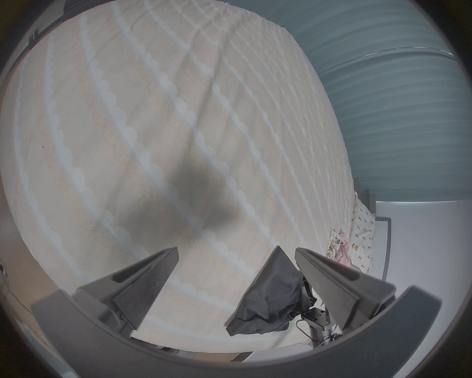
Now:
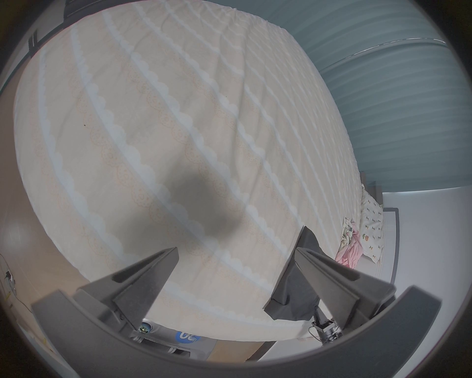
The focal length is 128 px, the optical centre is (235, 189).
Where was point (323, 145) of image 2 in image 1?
[313, 153]
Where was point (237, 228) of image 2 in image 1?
[187, 253]
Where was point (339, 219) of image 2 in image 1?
[326, 232]
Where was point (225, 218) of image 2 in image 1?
[172, 243]
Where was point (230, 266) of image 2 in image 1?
[181, 290]
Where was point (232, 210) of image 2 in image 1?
[181, 235]
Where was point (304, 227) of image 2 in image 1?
[278, 248]
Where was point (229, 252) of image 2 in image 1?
[179, 277]
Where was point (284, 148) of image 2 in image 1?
[258, 160]
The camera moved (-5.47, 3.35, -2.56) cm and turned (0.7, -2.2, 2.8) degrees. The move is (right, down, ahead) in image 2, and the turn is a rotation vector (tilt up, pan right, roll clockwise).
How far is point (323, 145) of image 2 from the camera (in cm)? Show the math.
Same point in image 1: (313, 153)
Lens distortion: too large to triangulate
Estimated depth ≈ 39.0 cm
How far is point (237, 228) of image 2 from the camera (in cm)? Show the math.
Same point in image 1: (187, 253)
Lens distortion: too large to triangulate
Estimated depth ≈ 17.8 cm
